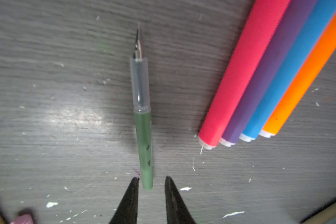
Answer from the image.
- which way to nudge the arm for the bright pens @ [265, 74], left or right
- right
- whats the distance gripper tips -> the uncapped green pen @ [143, 133]
- 3.6 cm
- In the direction the gripper is pointing, how far off is the bright pens @ [265, 74]?
- 1.7 cm
